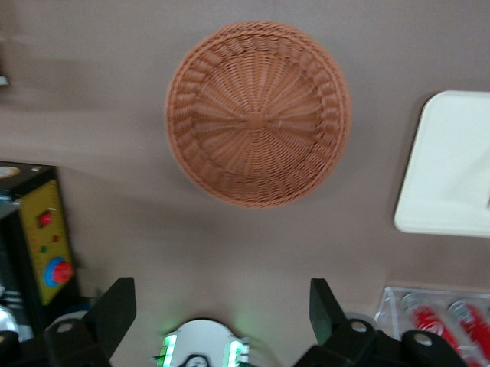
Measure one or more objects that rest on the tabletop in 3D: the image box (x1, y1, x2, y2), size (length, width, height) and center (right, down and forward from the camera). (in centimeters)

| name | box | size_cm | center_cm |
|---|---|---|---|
| round wicker basket | [166, 22, 351, 208] | [28.3, 28.0, 5.7] | [2.3, -10.2, 49.4] |

